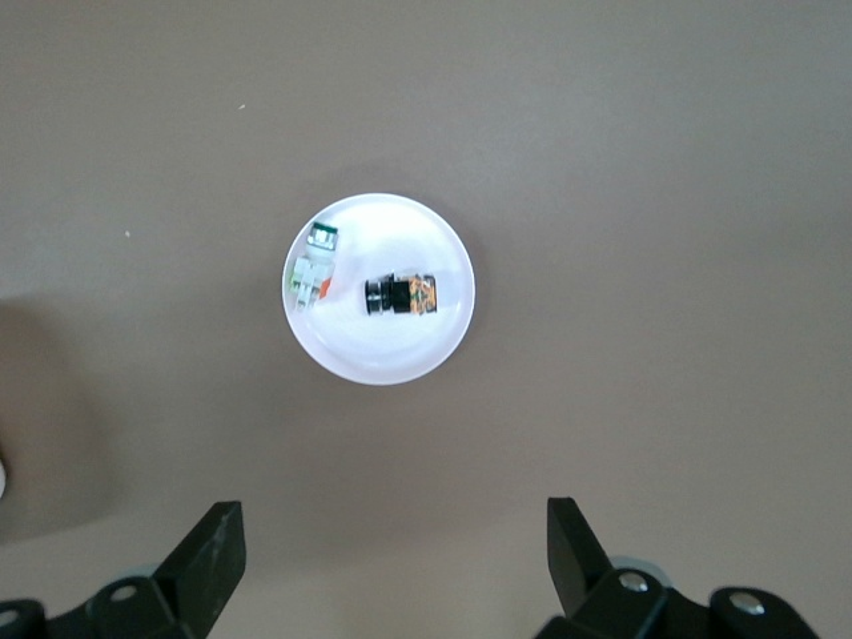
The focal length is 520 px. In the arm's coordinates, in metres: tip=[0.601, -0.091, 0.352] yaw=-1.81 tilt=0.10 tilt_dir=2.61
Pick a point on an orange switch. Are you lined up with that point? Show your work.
Orange switch: pixel (400, 294)
Going straight down, the gripper lands at: (423, 312)
Offset right in the image: about -0.022 m
Offset up in the image: about 0.017 m
Image right, in the arm's axes = (cos(yaw), sin(yaw)) = (cos(-1.81), sin(-1.81)) = (-0.237, -0.972)
Image up, in the arm's axes = (-sin(yaw), cos(yaw)) = (0.972, -0.237)
Move = offset right * image right + offset up * image up = -0.022 * (-0.237, -0.972) + 0.017 * (0.972, -0.237) = (0.022, 0.017) m
Target = tip + move = (0.601, -0.091) + (0.022, 0.017) = (0.623, -0.074) m
Length of the move = sqrt(0.022^2 + 0.017^2) = 0.028 m
Lined up (within 0.02 m)? 0.028 >= 0.02, so no
